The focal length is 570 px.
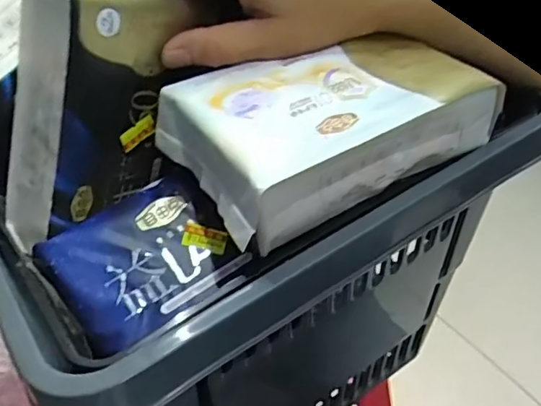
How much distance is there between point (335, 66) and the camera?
28.2cm

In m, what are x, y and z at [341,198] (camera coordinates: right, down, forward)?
(0.033, -0.002, 0.263)

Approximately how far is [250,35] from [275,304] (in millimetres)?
131

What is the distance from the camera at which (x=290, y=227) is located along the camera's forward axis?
0.827 ft

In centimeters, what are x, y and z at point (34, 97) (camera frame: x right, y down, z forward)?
(-11.6, -5.2, 27.9)

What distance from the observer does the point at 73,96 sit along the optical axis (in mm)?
263

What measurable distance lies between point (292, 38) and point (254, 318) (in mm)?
137

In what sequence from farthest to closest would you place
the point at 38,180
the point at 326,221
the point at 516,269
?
the point at 516,269 → the point at 38,180 → the point at 326,221

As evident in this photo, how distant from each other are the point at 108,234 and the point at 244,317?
9.0cm

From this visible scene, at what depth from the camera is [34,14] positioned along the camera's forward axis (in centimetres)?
26.3

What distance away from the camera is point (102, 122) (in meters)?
0.279

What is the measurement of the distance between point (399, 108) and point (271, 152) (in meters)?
0.066

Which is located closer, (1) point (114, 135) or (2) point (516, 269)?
(1) point (114, 135)

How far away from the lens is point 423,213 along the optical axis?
283mm

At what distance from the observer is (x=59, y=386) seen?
0.207 meters

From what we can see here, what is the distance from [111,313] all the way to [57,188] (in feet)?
0.229

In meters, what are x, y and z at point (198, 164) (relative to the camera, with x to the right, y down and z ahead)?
(-0.034, -0.018, 0.270)

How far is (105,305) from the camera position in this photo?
0.271 m

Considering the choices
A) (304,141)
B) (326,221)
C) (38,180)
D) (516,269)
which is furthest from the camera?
(516,269)

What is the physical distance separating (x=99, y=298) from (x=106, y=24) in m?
0.127

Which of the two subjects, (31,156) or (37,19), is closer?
(37,19)

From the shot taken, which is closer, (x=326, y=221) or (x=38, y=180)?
(x=326, y=221)

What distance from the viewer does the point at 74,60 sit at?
0.835 feet
